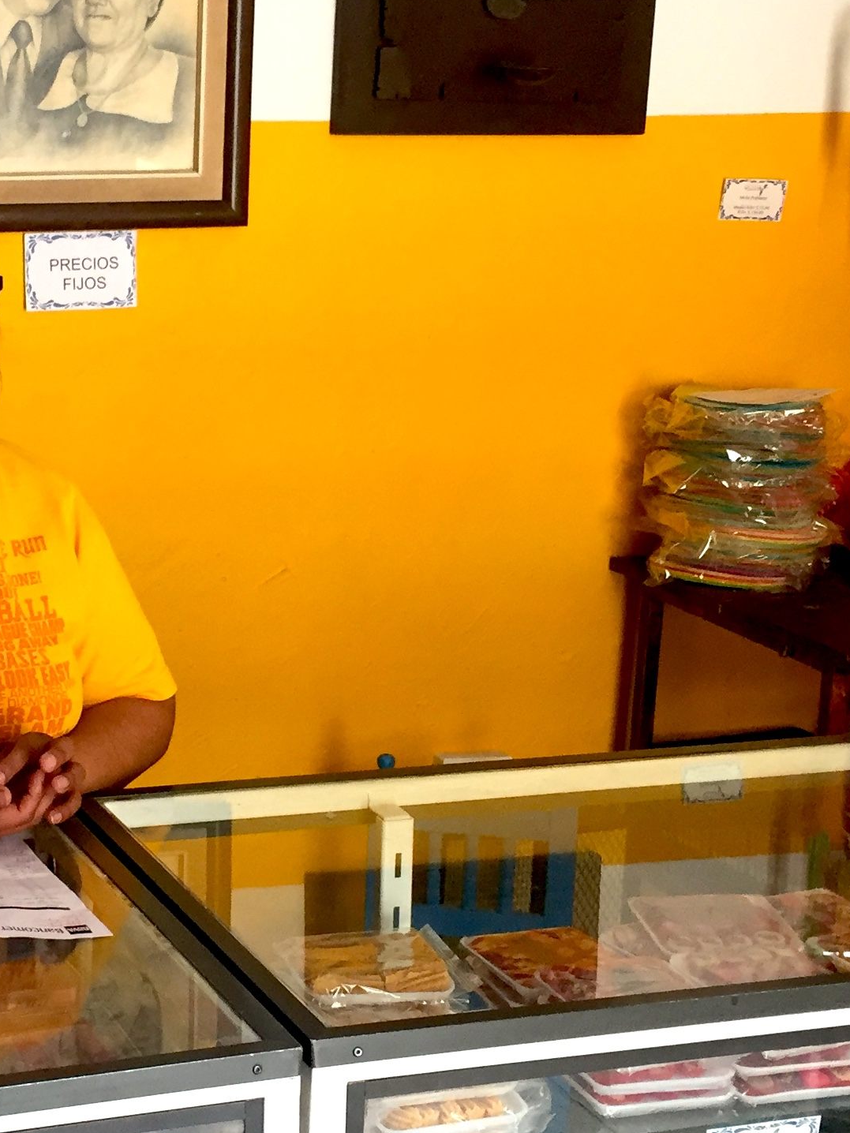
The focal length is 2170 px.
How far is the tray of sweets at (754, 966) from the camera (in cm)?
159.9
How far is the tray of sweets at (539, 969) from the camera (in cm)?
160.6
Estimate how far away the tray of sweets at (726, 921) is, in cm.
170.9
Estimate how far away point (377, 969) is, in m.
1.555
